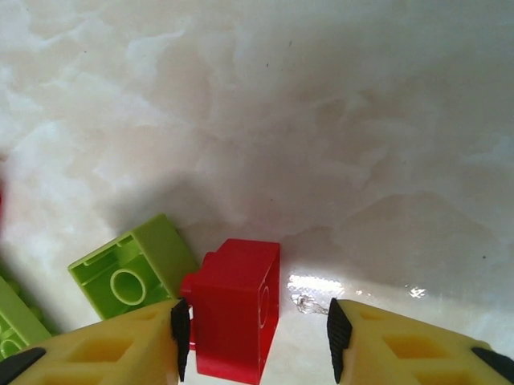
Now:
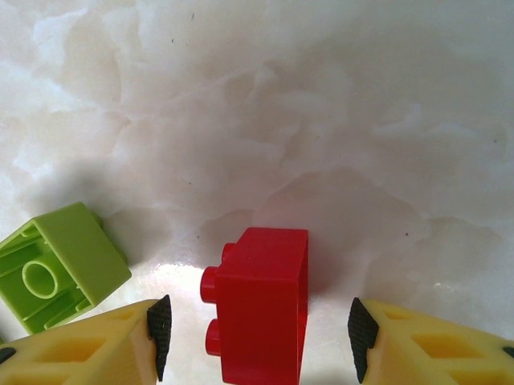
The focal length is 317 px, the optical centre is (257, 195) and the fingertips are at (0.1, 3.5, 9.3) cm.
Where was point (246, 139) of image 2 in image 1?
[332, 161]
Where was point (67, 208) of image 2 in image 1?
[154, 219]
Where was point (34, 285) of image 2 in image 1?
[122, 292]
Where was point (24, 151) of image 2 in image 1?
[105, 161]
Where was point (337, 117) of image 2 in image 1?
[425, 144]
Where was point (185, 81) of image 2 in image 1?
[276, 104]
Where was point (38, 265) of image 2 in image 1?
[128, 274]
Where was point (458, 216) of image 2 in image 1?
out of view
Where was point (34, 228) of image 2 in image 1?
[130, 240]
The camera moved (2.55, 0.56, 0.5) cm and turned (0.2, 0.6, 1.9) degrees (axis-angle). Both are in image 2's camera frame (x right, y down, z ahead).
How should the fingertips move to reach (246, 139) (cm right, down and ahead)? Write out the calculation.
Match in image 1: (332, 161)
Lens distortion: small
With the camera's turn undone = (332, 161) rotated by (-0.2, -0.6, -1.9) degrees = (327, 160)
Shift in x = 327 - 246 = 81 px
Pixels from centre = 327 - 257 = 70 px
Depth = (focal length * move right - pixels from centre * move ahead) / shift = (317 * 2.55 - 70 * 0.5) / 81 = (808.35 - 35) / 81 = 773.35 / 81 = 9.5 cm
Right of the camera = (x - centre x) * depth / focal length = (246 - 257) * 9.5 / 317 = -0.3 cm
Down from the camera = (y - centre y) * depth / focal length = (139 - 195) * 9.5 / 317 = -1.7 cm
From the fingertips = (right, down, depth) - fingertips = (-0.3, -1.7, 9.5) - (0.1, 3.5, 9.3) = (-0.4, -5.2, 0.2) cm
Would closing now pinch that exact spot? no
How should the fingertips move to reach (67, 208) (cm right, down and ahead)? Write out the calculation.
Match in image 1: (154, 219)
Lens distortion: small
With the camera's turn undone = (154, 219) rotated by (-0.2, -0.6, -1.9) degrees = (151, 224)
Shift in x = 151 - 67 = 84 px
Pixels from centre = 151 - 257 = -106 px
Depth = (focal length * move right - pixels from centre * move ahead) / shift = (317 * 2.55 - (-106) * 0.5) / 84 = (808.35 - (-53)) / 84 = 861.35 / 84 = 10.3 cm
Right of the camera = (x - centre x) * depth / focal length = (67 - 257) * 10.3 / 317 = -6.2 cm
Down from the camera = (y - centre y) * depth / focal length = (208 - 195) * 10.3 / 317 = 0.4 cm
From the fingertips = (right, down, depth) - fingertips = (-6.2, 0.4, 10.3) - (0.1, 3.5, 9.3) = (-6.3, -3.1, 1.0) cm
Would closing now pinch that exact spot? no
